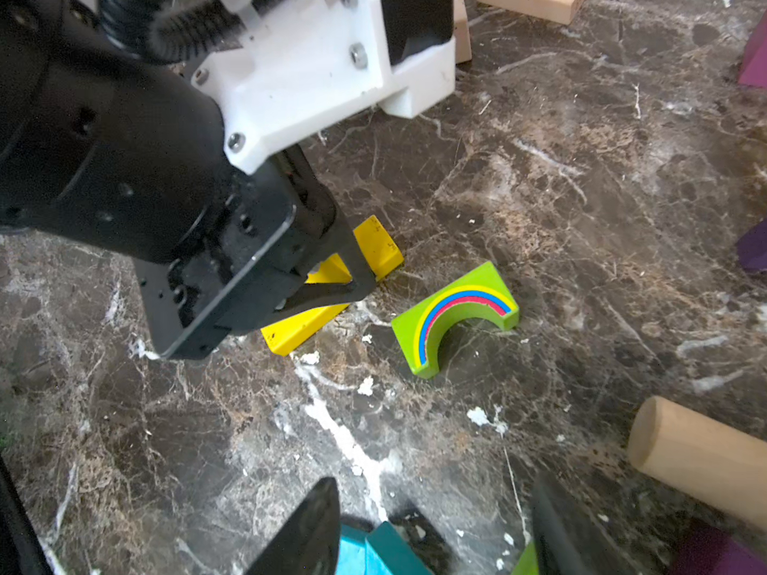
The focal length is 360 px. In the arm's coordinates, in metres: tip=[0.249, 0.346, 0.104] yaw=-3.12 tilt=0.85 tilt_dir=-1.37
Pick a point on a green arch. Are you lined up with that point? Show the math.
Green arch: at (456, 314)
Where the gripper would land, going straight down: (473, 467)
Gap right in the image ≈ -0.004 m
Gap up in the image ≈ 0.068 m
Image right, in the arm's axes = (cos(yaw), sin(yaw)) = (cos(-3.12), sin(-3.12)) = (-1.000, -0.022)
Image up, in the arm's axes = (-sin(yaw), cos(yaw)) = (0.022, -1.000)
Move = gap right × image right + gap up × image up = -0.004 × (-1.000, -0.022) + 0.068 × (0.022, -1.000) = (0.005, -0.068) m
Goal = tip + move = (0.249, 0.346) + (0.005, -0.068) = (0.254, 0.278) m
Distance to move = √(0.005² + (-0.068)²) = 0.068 m
Lined up (within 0.02 m)? 0.068 ≥ 0.02, so no
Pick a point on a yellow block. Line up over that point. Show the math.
Yellow block: at (382, 244)
Where the gripper would land, going straight down: (473, 467)
Gap right in the image ≈ -0.047 m
Gap up in the image ≈ 0.110 m
Image right, in the arm's axes = (cos(yaw), sin(yaw)) = (cos(-3.12), sin(-3.12)) = (-1.000, -0.022)
Image up, in the arm's axes = (-sin(yaw), cos(yaw)) = (0.022, -1.000)
Move = gap right × image right + gap up × image up = -0.047 × (-1.000, -0.022) + 0.110 × (0.022, -1.000) = (0.049, -0.109) m
Goal = tip + move = (0.249, 0.346) + (0.049, -0.109) = (0.298, 0.237) m
Distance to move = √(0.049² + (-0.109)²) = 0.120 m
Already lined up (within 0.02 m)? 0.120 ≥ 0.02, so no
